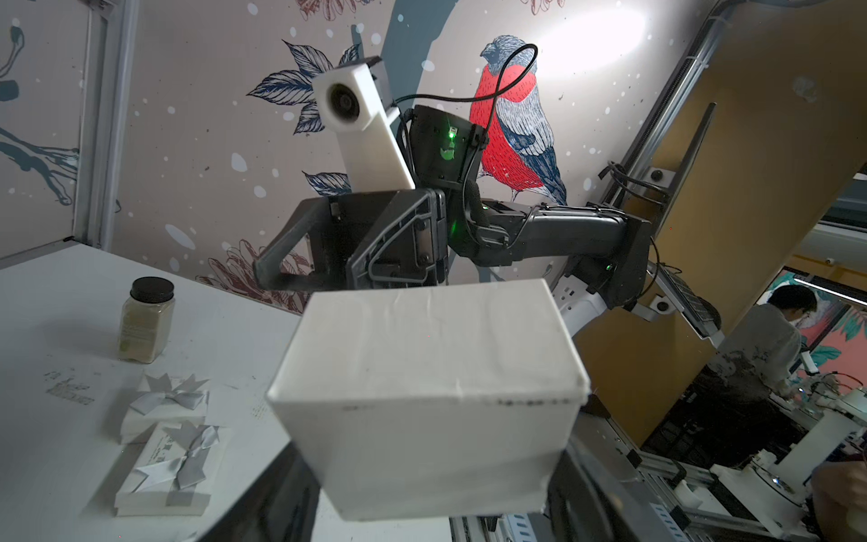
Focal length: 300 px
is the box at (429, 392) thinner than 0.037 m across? no
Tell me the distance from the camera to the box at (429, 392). 0.067 m
